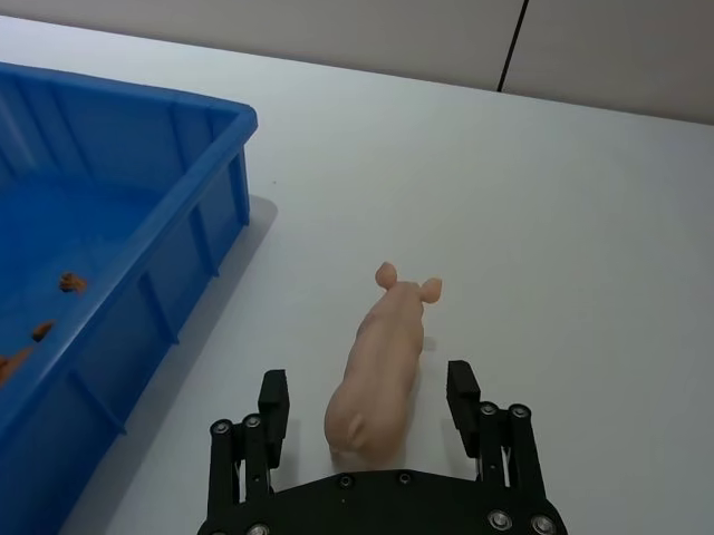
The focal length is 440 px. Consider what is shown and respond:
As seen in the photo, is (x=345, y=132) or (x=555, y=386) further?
(x=345, y=132)

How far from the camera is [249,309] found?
240mm

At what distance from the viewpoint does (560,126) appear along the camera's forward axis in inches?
16.22

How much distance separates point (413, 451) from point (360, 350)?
0.057 meters

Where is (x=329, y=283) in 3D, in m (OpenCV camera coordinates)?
(-0.015, 0.009, 0.258)

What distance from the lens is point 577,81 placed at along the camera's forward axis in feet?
1.437

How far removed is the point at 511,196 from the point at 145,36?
440mm

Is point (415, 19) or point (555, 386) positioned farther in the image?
point (415, 19)

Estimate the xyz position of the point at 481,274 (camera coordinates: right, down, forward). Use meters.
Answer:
(0.078, 0.004, 0.272)

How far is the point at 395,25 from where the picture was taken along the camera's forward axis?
435mm

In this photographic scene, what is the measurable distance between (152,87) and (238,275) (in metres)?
0.121

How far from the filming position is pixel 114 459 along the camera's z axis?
17.9 centimetres

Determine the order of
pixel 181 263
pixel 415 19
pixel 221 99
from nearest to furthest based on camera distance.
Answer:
pixel 181 263, pixel 221 99, pixel 415 19

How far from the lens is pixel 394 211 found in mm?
309

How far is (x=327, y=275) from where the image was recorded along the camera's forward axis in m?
0.262

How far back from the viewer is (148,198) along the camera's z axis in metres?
0.291

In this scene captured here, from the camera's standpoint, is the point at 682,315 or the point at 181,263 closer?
the point at 181,263

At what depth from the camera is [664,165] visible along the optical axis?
0.378m

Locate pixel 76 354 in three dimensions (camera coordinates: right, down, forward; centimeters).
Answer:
(-8.8, 2.8, 13.8)

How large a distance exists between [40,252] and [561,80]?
0.470 m

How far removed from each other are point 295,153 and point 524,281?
0.199 metres

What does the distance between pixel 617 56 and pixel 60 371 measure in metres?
0.499

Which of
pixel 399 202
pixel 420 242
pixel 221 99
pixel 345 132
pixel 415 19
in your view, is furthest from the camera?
pixel 415 19
